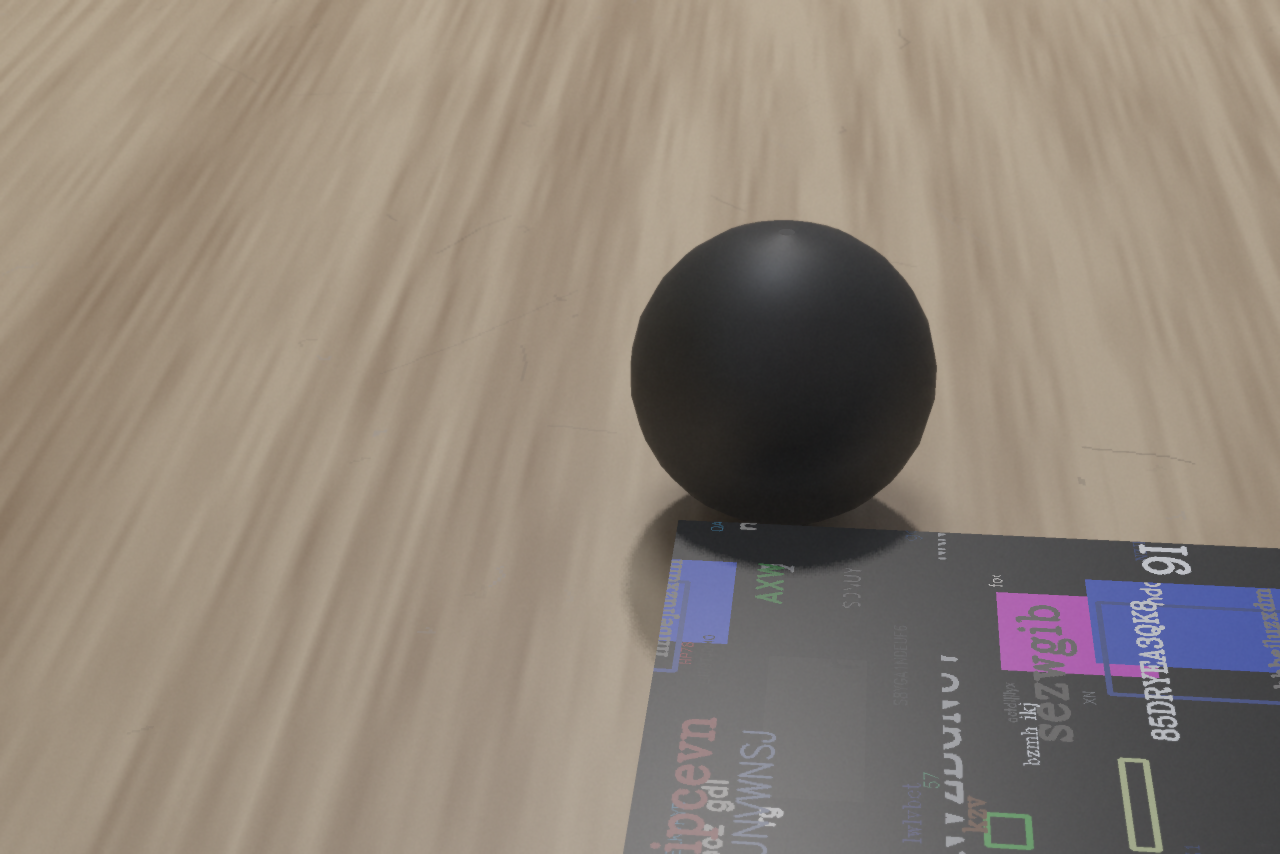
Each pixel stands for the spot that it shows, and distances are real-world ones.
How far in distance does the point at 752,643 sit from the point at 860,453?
1.56 inches

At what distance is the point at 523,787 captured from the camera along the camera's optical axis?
274 millimetres

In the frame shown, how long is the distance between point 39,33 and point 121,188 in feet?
0.322

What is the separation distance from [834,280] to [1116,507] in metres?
0.059

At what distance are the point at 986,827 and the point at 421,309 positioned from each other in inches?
6.85

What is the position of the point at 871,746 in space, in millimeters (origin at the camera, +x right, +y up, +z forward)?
(26, -36, 260)

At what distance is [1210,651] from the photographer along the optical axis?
0.906 feet

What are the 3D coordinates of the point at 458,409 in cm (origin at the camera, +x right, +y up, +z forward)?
(-2.8, 0.3, 35.9)

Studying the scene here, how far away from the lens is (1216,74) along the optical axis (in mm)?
492

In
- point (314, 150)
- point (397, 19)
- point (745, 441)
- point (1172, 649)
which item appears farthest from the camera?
point (397, 19)

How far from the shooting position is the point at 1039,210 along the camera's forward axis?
1.401ft

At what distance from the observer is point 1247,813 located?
9.79 inches

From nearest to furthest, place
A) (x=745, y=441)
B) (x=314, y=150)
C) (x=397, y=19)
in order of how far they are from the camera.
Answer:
1. (x=745, y=441)
2. (x=314, y=150)
3. (x=397, y=19)

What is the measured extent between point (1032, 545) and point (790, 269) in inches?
1.90

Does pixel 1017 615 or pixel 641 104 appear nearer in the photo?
pixel 1017 615

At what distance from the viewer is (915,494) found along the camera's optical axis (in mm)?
335

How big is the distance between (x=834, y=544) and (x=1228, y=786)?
65mm

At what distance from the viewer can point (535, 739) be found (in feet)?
0.928

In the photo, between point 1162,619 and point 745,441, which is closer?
point 1162,619

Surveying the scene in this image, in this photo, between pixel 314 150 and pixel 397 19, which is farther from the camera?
pixel 397 19

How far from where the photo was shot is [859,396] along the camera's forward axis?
30.3 cm

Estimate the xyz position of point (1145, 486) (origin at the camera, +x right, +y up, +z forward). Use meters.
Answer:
(0.074, -0.009, 0.337)

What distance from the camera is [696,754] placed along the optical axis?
0.848ft
